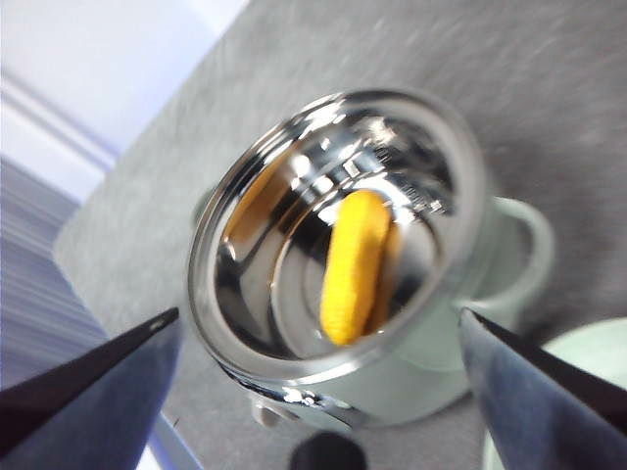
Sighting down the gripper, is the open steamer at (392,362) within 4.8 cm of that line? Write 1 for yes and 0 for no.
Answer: 0
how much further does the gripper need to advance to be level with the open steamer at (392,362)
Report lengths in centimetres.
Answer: About 8.5 cm
